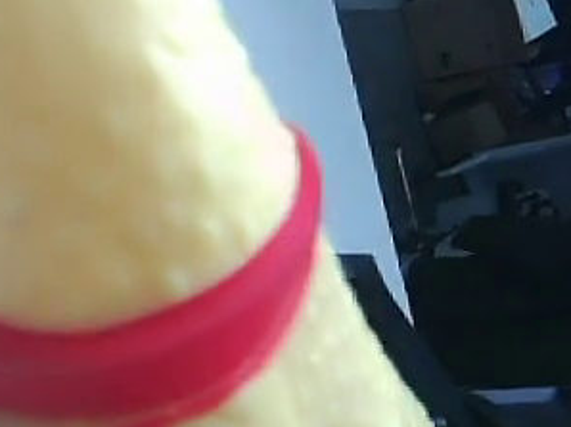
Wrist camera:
Of the spot at pixel (73, 173) and the spot at pixel (495, 31), which has the smaller depth? -> That would be the spot at pixel (73, 173).
Tell me if the red collar at (127, 351) is nearer to the camera than 0.2 metres. (yes/no) -> Yes.
Say which is nearer to the lens: the spot at pixel (535, 177) or the spot at pixel (242, 198). -> Pretty sure it's the spot at pixel (242, 198).
How much distance separates the camera from the spot at pixel (18, 288)? -> That's 0.09 metres.
